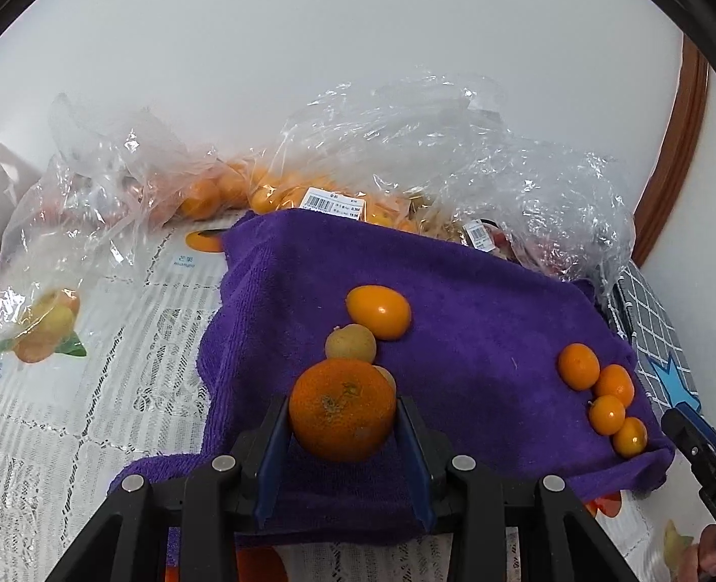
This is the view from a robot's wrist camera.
Camera distance of point (495, 222), in m? No need to be exact. Number only.
0.31

Which lies at the greater depth: point (362, 69) or point (115, 145)?
point (362, 69)

Depth of the purple towel at (475, 297) minus depth of point (290, 553), in m? No need to be exact. Number only.
0.17

What is the distance between the camera and the mandarin at (343, 409), in m? No need to be exact. Number only.
0.10

What's the camera's distance to point (333, 413), in m? No need to be exact. Number only.
0.10

Can you estimate how far the purple towel at (475, 297) is from the mandarin at (343, 409), in m? No need to be exact. Number only.
0.20

Of point (442, 564) and point (400, 212), which lies nearer to the camera?
point (442, 564)

Say how far point (115, 145) is from point (290, 553). I need it in m. No need to be exact. Number only.
0.30

